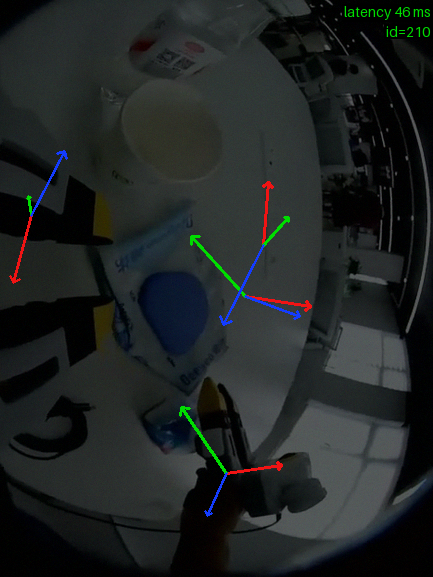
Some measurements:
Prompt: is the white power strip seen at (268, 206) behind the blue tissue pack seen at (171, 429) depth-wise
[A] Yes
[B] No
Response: [A] Yes

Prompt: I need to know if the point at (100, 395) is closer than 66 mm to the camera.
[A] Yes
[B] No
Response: [B] No

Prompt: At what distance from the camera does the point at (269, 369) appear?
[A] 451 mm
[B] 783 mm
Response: [A] 451 mm

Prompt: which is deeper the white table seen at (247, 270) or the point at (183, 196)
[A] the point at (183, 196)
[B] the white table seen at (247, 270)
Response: [B] the white table seen at (247, 270)

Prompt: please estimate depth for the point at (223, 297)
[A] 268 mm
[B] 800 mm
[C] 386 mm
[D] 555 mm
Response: [A] 268 mm

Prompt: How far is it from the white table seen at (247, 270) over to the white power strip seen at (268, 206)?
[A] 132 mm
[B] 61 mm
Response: [A] 132 mm

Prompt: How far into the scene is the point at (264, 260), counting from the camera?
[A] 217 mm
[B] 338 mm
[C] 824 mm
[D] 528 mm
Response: [B] 338 mm

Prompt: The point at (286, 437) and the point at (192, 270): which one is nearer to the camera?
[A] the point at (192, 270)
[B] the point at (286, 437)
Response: [A] the point at (192, 270)

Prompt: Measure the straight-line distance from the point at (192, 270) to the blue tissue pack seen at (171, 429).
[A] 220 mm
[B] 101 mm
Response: [A] 220 mm

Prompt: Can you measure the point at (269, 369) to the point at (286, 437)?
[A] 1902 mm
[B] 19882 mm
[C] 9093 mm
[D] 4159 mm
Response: [A] 1902 mm

